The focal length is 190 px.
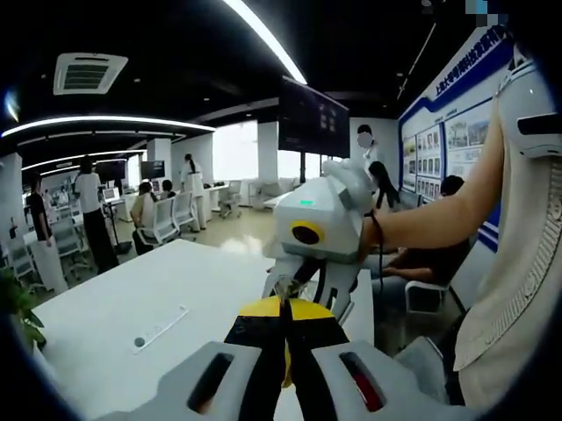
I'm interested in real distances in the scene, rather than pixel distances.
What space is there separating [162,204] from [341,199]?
2572mm

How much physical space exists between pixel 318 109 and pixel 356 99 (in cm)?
320.1

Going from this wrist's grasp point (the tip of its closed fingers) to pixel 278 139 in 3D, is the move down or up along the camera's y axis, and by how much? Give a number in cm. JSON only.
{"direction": "up", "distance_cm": 34.2}

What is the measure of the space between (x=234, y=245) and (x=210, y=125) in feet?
14.06

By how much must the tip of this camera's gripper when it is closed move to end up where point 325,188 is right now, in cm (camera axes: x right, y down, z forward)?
(3.4, -6.8, 1.5)

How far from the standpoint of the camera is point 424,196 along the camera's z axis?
2.37 m

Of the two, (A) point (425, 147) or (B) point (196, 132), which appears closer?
(A) point (425, 147)

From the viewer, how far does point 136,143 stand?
5.07 metres

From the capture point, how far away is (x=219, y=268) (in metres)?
0.79

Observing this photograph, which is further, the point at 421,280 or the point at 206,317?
the point at 421,280

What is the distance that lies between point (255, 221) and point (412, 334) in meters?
3.81

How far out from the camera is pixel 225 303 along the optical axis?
55.7 centimetres

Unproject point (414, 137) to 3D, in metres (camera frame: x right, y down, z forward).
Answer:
(2.447, -1.385, 2.662)

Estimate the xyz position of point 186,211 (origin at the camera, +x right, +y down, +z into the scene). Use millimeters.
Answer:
(-1683, 17, 2878)

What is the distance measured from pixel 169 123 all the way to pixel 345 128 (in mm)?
4583

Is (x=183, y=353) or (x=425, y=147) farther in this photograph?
(x=425, y=147)

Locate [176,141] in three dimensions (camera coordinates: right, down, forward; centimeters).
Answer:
(-415.0, -264.4, 587.0)

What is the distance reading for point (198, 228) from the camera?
3486 mm

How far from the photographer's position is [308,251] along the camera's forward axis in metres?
0.16

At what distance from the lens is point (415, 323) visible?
2.412 feet

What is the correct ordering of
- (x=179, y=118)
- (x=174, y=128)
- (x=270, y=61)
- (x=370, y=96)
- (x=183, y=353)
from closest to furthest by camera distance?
(x=183, y=353)
(x=270, y=61)
(x=370, y=96)
(x=179, y=118)
(x=174, y=128)

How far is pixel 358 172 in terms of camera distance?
14.3 centimetres

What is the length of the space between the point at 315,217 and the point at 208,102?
467.2cm

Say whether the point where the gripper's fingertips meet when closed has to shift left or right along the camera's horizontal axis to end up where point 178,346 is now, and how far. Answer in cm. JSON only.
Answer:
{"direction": "left", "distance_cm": 28.8}

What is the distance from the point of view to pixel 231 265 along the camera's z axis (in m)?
0.82

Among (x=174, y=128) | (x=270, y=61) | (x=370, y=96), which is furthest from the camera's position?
(x=174, y=128)

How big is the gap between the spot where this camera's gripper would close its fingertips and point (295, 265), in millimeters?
53
